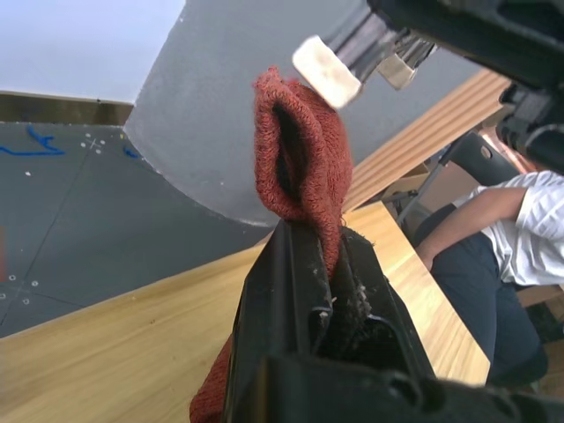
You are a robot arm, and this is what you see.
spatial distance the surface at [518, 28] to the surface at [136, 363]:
0.251 metres
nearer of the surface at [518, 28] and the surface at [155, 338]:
The surface at [518, 28]
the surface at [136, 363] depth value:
0.227 metres
